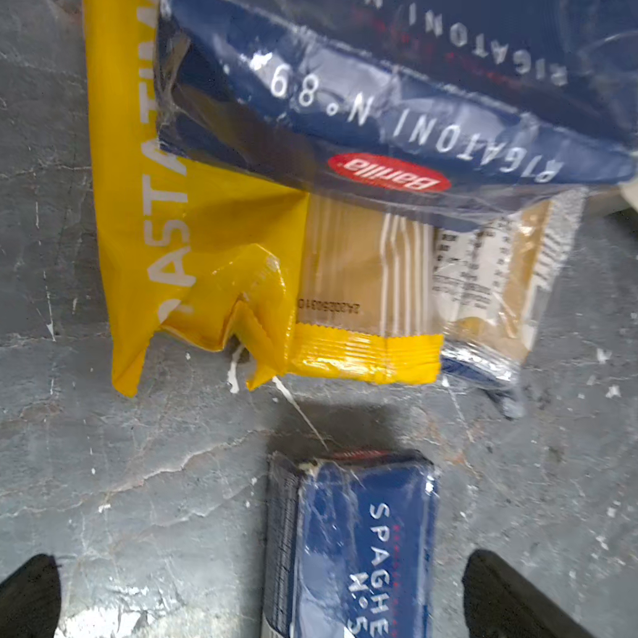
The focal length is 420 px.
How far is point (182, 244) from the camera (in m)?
0.136
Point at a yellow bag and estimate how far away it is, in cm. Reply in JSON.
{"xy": [199, 229], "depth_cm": 14.1}
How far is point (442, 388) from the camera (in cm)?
22.4
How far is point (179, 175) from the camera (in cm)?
14.5
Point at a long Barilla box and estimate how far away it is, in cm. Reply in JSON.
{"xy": [352, 507], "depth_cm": 16.4}
